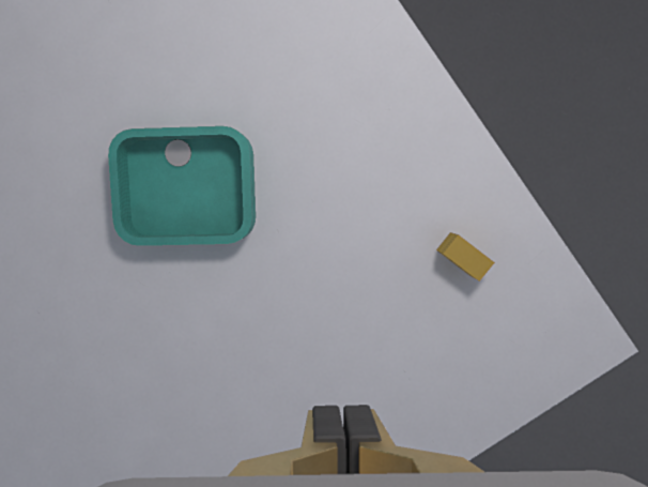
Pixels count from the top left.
- From the wrist cam's point of view, where is the tray at (x=182, y=189) relative to the gripper's aim, horizontally and vertically?
- Shift 4.6 in left and 3.6 in up.
- Is the separation between the coin at (x=178, y=153) and the tool tip below 6 in? (Y/N)
- N
- The block at (x=465, y=256) sits on which side of the fingers, left or right?
- Right for the block at (x=465, y=256).
